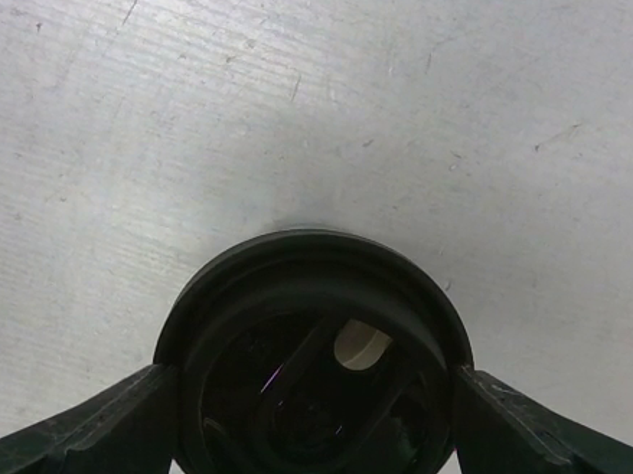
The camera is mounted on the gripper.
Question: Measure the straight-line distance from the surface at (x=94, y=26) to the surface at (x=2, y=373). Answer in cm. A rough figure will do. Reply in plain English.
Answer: About 15cm.

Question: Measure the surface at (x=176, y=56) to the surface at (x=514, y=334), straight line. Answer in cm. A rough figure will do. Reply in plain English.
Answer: Estimated: 19cm.

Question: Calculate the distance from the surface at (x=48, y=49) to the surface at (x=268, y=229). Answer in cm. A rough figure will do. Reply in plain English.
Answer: Close to 11cm.

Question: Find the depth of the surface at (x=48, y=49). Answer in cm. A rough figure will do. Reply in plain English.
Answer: 22cm from the camera.

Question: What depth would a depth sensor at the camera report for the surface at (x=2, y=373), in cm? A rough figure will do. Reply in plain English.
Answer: About 25cm from the camera.

